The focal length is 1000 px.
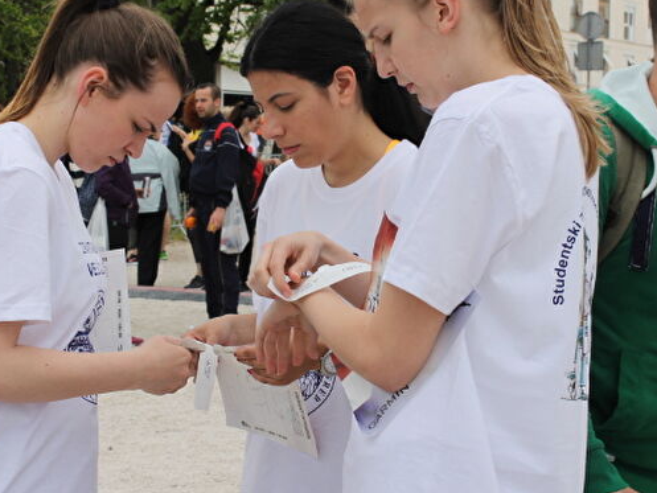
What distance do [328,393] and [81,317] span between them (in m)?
0.60

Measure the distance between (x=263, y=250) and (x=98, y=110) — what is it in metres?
0.53

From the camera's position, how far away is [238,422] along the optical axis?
7.61ft

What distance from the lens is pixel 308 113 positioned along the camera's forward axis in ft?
7.77

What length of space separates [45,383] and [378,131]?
103 centimetres

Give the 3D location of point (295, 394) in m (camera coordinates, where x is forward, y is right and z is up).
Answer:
(2.06, -0.07, -0.30)

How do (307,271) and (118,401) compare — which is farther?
(118,401)

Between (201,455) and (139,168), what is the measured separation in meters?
5.85

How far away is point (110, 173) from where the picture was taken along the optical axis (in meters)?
8.77

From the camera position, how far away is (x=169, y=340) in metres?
2.09

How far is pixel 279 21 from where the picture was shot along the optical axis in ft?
7.80

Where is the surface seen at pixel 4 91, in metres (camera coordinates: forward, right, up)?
(24.35, -8.02, 3.83)

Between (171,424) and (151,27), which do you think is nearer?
(151,27)

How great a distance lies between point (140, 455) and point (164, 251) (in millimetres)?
9804

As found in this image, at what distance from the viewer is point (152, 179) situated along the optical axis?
1043cm

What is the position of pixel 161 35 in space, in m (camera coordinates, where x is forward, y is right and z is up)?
(2.16, -0.36, 0.46)

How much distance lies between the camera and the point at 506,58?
160 cm

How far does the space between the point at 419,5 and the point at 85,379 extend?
911 millimetres

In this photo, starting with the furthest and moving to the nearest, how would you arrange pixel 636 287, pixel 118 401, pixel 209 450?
pixel 118 401, pixel 209 450, pixel 636 287

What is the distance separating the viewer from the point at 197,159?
8915mm

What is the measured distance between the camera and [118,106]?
6.84 feet

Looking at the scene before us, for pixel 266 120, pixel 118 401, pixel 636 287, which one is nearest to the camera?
pixel 636 287

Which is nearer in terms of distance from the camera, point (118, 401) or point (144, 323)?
point (118, 401)
